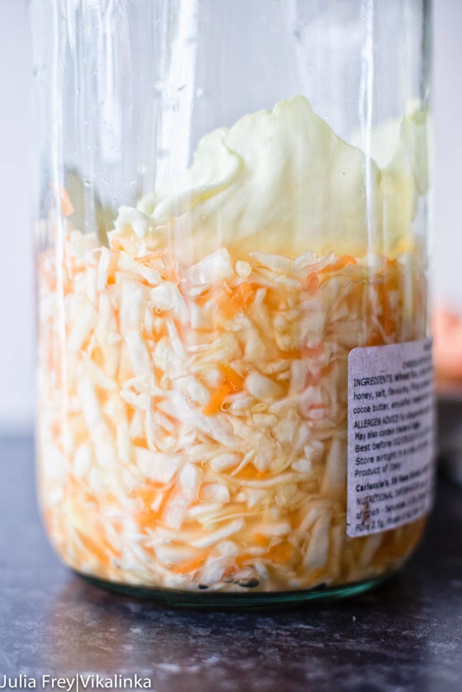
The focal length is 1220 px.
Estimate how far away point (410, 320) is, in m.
0.32
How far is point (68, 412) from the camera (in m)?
0.31
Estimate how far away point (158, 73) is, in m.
0.30
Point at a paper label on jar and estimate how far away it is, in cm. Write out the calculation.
Location: (389, 436)
Edge pixels: (382, 530), (396, 345)
Span in the image = √((396 − 382)² + (530 − 345)²) = 186 px
Actual span ≈ 4.7 cm
Distance = focal length × actual span / span in the image = 1220 × 4.7 / 186 = 30.8 cm
